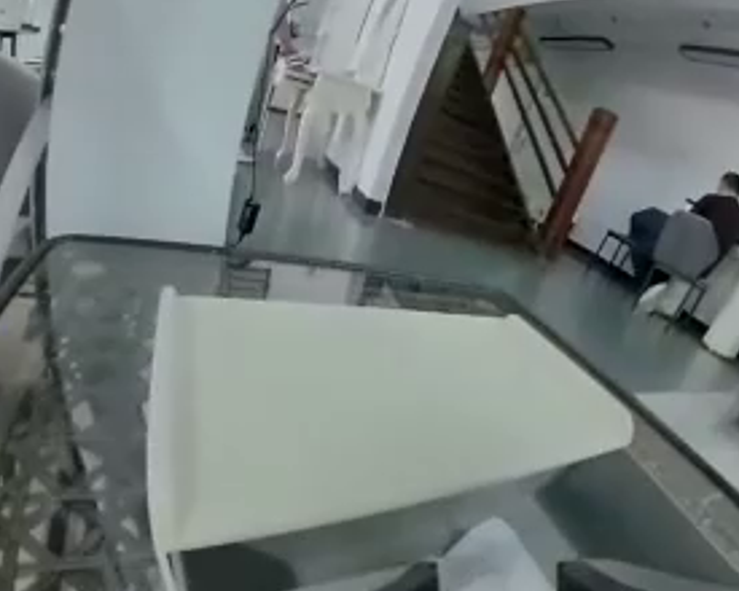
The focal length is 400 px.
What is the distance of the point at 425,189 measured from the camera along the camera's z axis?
2742 millimetres

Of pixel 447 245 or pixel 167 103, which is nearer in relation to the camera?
pixel 167 103

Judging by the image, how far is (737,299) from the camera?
2.032m

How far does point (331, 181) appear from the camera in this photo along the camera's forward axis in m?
3.037

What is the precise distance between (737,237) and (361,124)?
258.6 cm

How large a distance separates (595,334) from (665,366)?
1.336ft

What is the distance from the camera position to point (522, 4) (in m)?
3.578

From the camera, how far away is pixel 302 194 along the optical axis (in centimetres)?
253.2

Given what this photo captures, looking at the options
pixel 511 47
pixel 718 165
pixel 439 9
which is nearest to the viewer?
pixel 439 9

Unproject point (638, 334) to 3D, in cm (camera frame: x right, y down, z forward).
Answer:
(148.2, 17.5, 191.9)

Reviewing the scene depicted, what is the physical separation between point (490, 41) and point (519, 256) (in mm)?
2902

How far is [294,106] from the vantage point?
317.1 centimetres

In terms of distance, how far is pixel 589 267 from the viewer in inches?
124.45

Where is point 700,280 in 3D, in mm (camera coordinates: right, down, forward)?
(2048, -184, 2021)

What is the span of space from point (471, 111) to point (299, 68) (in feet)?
5.542

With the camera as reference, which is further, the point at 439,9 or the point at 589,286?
the point at 589,286

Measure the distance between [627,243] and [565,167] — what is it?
90.4 cm

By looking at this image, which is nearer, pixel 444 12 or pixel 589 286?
pixel 444 12

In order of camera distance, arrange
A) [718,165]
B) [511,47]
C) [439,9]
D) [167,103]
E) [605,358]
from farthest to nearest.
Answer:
[511,47], [718,165], [439,9], [605,358], [167,103]

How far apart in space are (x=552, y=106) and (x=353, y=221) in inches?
92.93

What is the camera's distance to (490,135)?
11.426 ft

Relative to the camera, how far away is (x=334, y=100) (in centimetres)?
254.8

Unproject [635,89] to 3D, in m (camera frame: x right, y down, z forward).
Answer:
(2.430, -2.177, 3.311)
